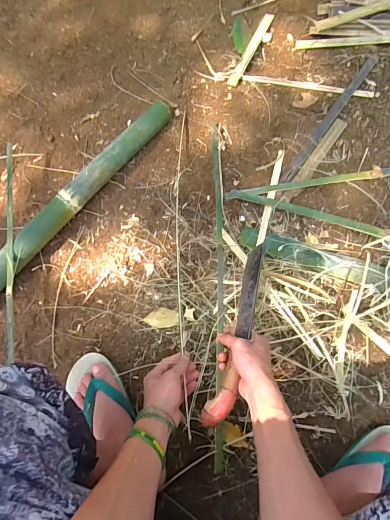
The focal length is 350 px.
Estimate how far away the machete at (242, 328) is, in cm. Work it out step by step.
Opposite edges: (264, 244), (210, 426)
True span ~ 33.6 cm
Span in the image = sqrt((264 - 210)**2 + (426 - 244)**2) = 190 px
Depth = focal length * true span / span in the image = 350 * 33.6 / 190 = 61.9 cm
